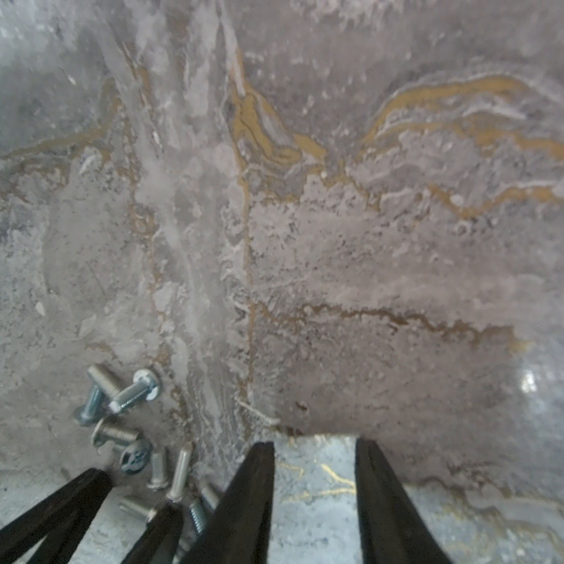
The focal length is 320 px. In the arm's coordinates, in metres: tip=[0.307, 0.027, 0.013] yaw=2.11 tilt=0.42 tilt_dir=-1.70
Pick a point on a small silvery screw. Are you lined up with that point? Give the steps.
Small silvery screw: pixel (158, 482)
Where the gripper would land: (325, 443)
Error right in the image: about -0.069 m
Error up in the image: about -0.032 m
Image right, in the arm's axes = (cos(yaw), sin(yaw)) = (cos(2.11), sin(2.11)) = (-0.513, 0.858)
Image up, in the arm's axes = (-sin(yaw), cos(yaw)) = (-0.858, -0.513)
Move = error right * image right + error up * image up = -0.069 * (-0.513, 0.858) + (-0.032) * (-0.858, -0.513) = (0.063, -0.043) m
New position = tip + move = (0.307, 0.027) + (0.063, -0.043) = (0.370, -0.016) m
Length of the move = sqrt(0.063^2 + (-0.043)^2) = 0.076 m
Lined up (within 0.02 m)? 0.076 >= 0.02, so no
